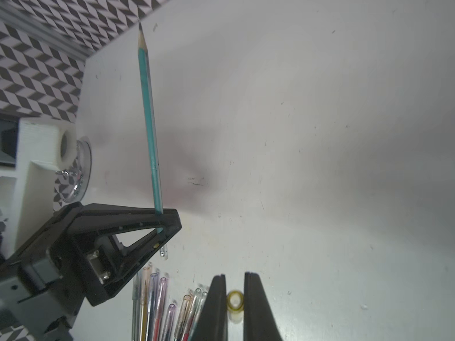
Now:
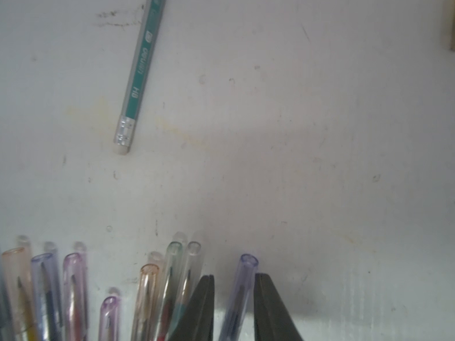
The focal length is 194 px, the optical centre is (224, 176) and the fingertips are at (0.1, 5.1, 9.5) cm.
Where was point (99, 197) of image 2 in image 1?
[176, 255]
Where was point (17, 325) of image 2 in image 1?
[141, 301]
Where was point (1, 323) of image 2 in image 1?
[137, 297]
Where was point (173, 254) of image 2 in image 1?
[196, 294]
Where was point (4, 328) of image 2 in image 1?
[137, 300]
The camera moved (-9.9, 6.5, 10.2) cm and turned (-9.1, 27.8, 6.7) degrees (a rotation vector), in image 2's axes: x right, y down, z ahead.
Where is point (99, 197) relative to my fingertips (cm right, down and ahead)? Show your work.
Same point in image 1: (176, 255)
Lens distortion: small, but non-square pixels can throw off triangulation
Estimated depth ≈ 11.5 cm
Right of the camera = (x − centre x) × depth ÷ focal length = (99 − 224) × 11.5 ÷ 194 = -7.4 cm
Down from the camera = (y − centre y) × depth ÷ focal length = (197 − 176) × 11.5 ÷ 194 = 1.2 cm
From the fingertips = (right, down, depth) − fingertips = (-7.4, 1.2, 11.5) − (0.1, 5.1, 9.5) = (-7.5, -3.9, 2.0) cm
Is that point where the fingertips would close? no
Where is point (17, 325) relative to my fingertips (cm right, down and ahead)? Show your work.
Same point in image 1: (141, 301)
Lens distortion: small, but non-square pixels can throw off triangulation
Estimated depth ≈ 12.5 cm
Right of the camera ≈ -13.4 cm
Down from the camera ≈ 8.9 cm
From the fingertips = (right, down, depth) − fingertips = (-13.4, 8.9, 12.5) − (0.1, 5.1, 9.5) = (-13.5, 3.8, 3.0) cm
Is that point where the fingertips would close? no
